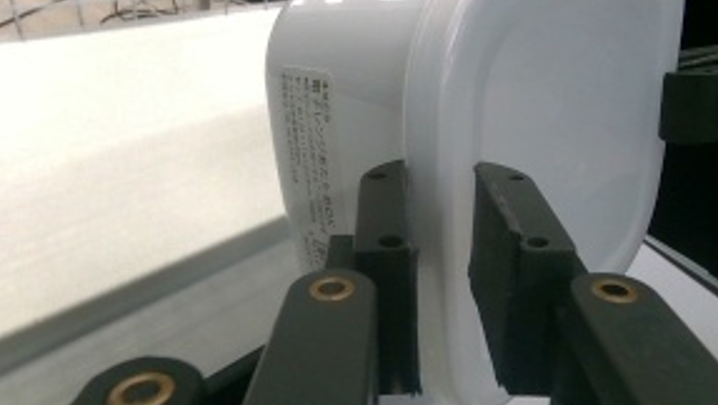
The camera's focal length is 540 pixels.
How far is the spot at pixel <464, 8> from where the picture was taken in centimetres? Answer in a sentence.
The spot at pixel <464, 8> sits about 10.6 cm away.

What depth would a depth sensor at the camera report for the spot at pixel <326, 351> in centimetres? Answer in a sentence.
That's 6.2 cm.

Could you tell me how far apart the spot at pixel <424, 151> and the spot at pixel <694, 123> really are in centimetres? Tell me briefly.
Best guess: 11.5 cm.

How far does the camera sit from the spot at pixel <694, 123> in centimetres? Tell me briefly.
Roughly 17.0 cm from the viewpoint.

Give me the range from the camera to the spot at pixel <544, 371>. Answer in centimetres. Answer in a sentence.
The depth is 8.2 cm.

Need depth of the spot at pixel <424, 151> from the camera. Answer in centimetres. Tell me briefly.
11.1 cm, roughly.

